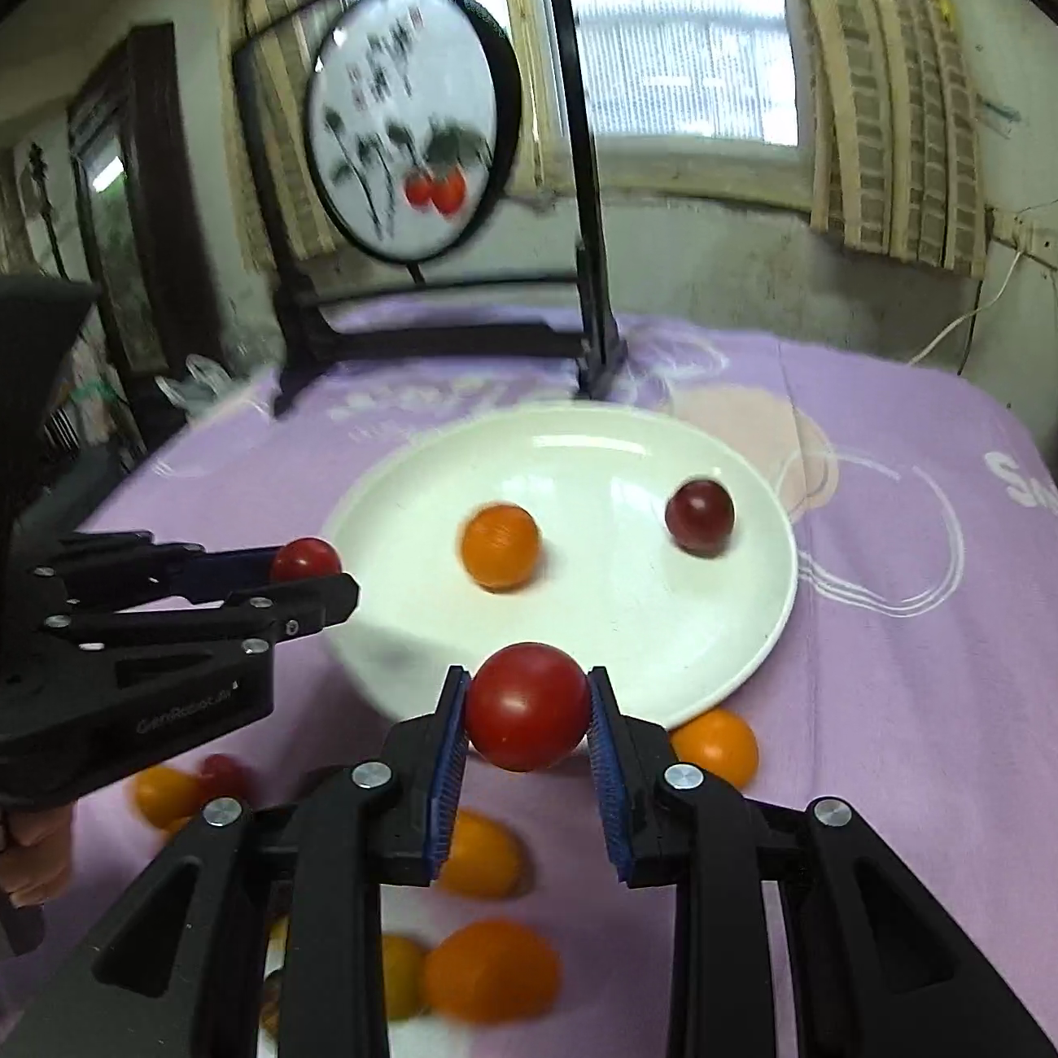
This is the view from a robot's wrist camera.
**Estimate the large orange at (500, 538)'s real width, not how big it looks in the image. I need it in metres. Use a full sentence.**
The span of the large orange at (500, 538) from edge to edge is 0.041 m.

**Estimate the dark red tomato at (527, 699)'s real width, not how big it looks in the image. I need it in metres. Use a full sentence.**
The span of the dark red tomato at (527, 699) from edge to edge is 0.026 m.

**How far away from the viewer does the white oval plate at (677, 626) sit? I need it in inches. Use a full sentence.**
The range from the camera to the white oval plate at (677, 626) is 9.3 in.

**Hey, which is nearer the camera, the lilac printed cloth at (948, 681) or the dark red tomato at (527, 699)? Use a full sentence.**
Of the dark red tomato at (527, 699) and the lilac printed cloth at (948, 681), the one nearer the lens is the dark red tomato.

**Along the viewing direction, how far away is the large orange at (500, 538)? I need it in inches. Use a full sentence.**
The depth of the large orange at (500, 538) is 9.8 in.

